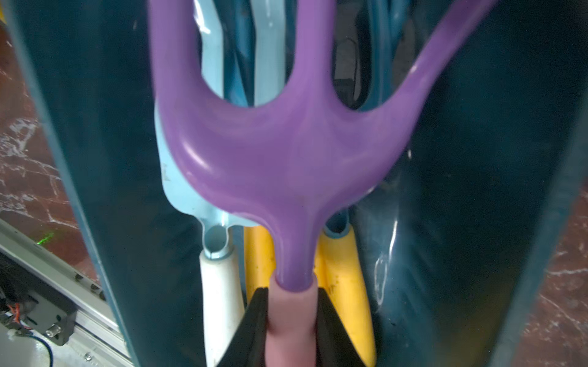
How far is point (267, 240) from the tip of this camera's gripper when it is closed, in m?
0.039

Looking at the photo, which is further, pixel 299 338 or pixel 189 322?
pixel 189 322

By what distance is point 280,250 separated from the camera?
7.1cm

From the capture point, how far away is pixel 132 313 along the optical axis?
109 mm

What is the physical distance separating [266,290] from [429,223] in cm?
8.3

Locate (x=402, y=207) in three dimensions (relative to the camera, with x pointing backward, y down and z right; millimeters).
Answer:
(-118, 14, 66)

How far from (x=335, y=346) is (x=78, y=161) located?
116 mm

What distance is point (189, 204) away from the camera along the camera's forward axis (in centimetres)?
10.1

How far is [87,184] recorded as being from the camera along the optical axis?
0.088 meters

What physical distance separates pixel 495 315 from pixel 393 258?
6.2 centimetres

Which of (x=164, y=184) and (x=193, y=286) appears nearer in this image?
(x=164, y=184)

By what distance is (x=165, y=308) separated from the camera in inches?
4.98

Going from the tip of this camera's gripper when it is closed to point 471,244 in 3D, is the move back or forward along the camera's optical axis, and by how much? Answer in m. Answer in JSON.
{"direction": "back", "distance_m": 0.019}

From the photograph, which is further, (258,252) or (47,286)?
(47,286)

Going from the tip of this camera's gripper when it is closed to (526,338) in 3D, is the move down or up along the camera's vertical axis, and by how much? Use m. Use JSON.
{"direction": "down", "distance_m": 0.045}

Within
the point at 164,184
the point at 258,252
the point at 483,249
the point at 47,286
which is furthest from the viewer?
the point at 47,286

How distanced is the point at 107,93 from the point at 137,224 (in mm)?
60

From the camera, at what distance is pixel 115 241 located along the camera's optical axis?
0.100 m

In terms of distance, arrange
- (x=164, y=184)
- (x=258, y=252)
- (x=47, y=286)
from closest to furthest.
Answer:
(x=164, y=184) < (x=258, y=252) < (x=47, y=286)

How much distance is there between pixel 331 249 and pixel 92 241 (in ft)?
0.359

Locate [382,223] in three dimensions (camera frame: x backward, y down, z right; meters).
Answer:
(-0.127, 0.025, 0.058)

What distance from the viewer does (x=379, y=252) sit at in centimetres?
13.6

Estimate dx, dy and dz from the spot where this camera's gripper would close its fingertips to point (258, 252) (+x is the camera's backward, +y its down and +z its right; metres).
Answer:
(-0.031, -0.009, -0.019)

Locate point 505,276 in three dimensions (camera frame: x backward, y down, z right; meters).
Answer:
(-0.063, 0.028, 0.067)

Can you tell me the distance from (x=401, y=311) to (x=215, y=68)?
159mm

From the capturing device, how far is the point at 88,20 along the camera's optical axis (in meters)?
0.082

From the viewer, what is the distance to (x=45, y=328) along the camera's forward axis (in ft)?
0.792
